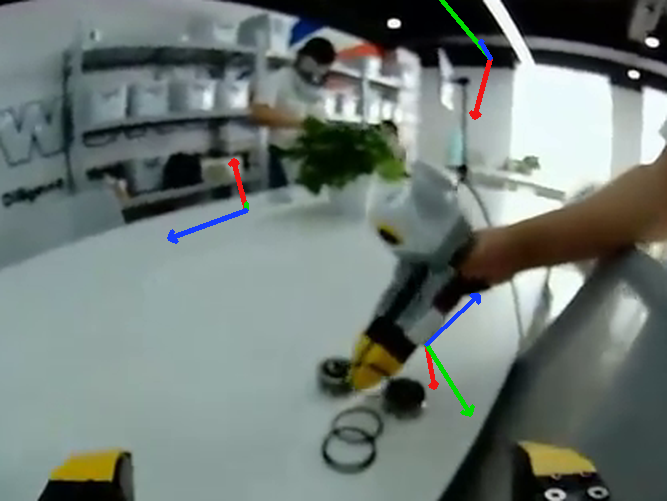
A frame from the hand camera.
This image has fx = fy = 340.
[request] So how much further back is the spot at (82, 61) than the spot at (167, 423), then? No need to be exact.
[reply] around 1.3 m
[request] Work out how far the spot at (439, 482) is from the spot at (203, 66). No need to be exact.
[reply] around 3.2 m
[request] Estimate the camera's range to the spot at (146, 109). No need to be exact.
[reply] around 1.8 m
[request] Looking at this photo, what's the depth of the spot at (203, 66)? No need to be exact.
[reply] around 2.6 m
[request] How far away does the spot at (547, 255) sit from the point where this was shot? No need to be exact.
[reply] around 0.3 m
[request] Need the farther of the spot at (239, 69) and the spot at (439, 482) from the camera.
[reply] the spot at (239, 69)
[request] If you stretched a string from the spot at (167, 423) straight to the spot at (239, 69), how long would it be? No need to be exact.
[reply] around 3.3 m
